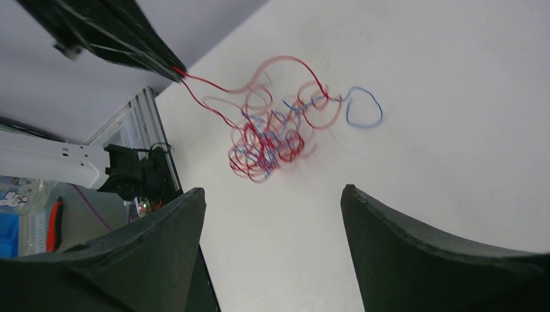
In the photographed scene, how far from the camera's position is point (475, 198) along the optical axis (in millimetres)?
368

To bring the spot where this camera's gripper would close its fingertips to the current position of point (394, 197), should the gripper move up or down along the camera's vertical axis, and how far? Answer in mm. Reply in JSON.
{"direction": "down", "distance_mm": 39}

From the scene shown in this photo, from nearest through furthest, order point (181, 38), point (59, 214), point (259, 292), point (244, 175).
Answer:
1. point (259, 292)
2. point (244, 175)
3. point (181, 38)
4. point (59, 214)

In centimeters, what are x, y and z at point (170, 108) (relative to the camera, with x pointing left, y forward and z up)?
(26.1, 69.7, 12.5)

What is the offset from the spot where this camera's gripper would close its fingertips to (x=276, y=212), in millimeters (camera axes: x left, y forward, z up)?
(-3, 336, -75)

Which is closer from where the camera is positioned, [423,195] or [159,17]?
[423,195]

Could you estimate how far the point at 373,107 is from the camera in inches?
18.39

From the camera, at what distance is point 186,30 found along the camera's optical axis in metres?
0.692

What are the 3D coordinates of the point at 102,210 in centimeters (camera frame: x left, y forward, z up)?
(42.9, 68.9, -12.8)

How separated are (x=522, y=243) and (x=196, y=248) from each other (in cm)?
39.5

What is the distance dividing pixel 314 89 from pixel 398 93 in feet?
0.486

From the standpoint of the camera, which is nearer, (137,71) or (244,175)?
(244,175)

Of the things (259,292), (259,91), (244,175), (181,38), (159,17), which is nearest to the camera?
(259,292)

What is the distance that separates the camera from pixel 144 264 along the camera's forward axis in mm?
81

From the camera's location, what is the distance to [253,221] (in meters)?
0.499

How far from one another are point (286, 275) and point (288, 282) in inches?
0.43

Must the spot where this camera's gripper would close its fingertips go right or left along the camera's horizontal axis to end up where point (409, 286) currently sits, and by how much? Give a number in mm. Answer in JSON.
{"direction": "right", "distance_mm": 38}

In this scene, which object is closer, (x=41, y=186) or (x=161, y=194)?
(x=161, y=194)

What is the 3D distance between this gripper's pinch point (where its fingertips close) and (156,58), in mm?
175

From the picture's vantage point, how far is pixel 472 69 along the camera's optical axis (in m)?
0.418

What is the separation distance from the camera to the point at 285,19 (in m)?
0.621

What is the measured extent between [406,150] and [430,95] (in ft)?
0.312

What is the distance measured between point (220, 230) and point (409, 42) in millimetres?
472

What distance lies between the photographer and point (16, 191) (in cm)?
76.1

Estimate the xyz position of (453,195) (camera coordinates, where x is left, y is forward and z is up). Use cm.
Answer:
(-24.2, 38.0, -5.0)

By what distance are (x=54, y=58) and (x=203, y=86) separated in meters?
0.329

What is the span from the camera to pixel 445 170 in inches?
15.46
